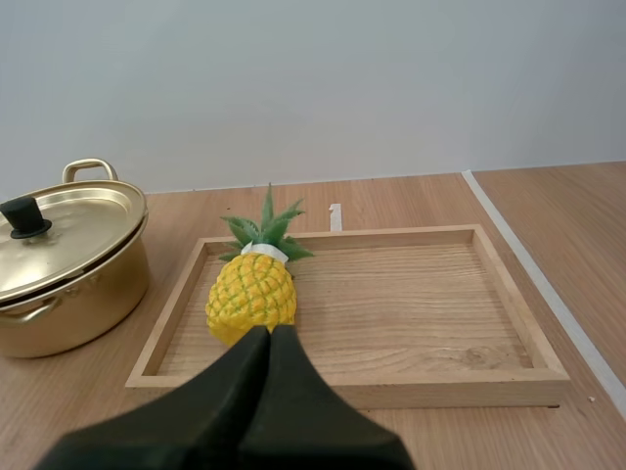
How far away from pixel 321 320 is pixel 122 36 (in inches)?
14.30

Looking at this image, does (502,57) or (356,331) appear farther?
(502,57)

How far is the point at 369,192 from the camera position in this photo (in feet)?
1.499

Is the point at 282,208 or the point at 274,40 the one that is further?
the point at 282,208

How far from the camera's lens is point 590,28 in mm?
384

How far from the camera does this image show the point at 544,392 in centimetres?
21.7

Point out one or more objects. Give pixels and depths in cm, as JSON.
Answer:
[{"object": "pineapple", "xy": [252, 289], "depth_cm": 23.5}]

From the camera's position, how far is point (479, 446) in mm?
208

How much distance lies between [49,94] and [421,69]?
1.393 feet

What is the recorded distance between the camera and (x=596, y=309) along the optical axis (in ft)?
0.914

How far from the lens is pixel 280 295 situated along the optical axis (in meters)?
0.242

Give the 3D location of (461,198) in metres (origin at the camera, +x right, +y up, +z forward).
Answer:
(0.164, 0.046, 0.427)

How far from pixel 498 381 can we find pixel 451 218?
0.211m

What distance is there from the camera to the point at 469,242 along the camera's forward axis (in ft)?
1.121

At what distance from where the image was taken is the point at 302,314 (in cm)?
29.1

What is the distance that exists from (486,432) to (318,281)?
6.33 inches

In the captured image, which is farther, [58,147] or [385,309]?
[58,147]

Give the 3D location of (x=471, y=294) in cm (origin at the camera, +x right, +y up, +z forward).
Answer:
(12.2, -4.3, 29.4)
